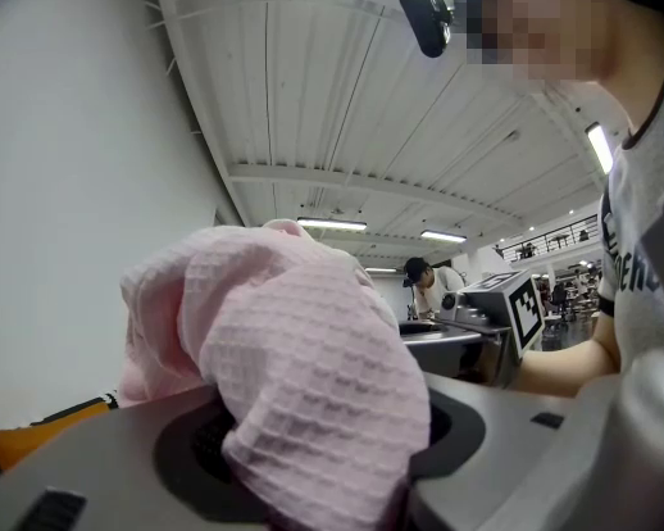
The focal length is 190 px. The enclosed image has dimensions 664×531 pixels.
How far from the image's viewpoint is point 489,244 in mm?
3654

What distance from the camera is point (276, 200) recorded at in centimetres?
292.3

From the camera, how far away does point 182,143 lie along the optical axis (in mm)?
1234

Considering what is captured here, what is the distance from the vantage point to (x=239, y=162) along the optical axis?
2.08 metres

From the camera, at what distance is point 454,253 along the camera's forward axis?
13.047 ft

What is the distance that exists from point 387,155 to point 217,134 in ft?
6.11

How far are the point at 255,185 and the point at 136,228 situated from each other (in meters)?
1.88

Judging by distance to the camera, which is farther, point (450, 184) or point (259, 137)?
point (450, 184)

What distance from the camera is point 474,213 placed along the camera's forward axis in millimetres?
2949

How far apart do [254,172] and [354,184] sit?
49.29 inches

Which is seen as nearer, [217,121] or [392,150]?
[217,121]

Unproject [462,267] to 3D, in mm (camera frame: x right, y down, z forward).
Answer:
(2933, 0, 3996)

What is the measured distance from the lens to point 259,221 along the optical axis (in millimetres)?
3520

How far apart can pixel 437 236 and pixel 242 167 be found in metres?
3.44

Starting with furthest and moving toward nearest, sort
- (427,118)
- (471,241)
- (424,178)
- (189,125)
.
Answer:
1. (471,241)
2. (424,178)
3. (427,118)
4. (189,125)

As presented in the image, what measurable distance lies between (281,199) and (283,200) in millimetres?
45

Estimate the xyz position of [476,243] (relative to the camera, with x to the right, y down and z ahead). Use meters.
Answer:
(3.216, -0.546, 3.859)

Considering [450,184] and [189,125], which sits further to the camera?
[450,184]

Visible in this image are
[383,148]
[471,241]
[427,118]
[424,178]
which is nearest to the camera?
[427,118]

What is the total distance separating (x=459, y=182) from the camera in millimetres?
2462

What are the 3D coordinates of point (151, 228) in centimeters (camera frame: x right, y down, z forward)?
(-126.2, -29.2, 103.4)

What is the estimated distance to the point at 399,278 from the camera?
3.88m

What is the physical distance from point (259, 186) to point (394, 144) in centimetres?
182.9
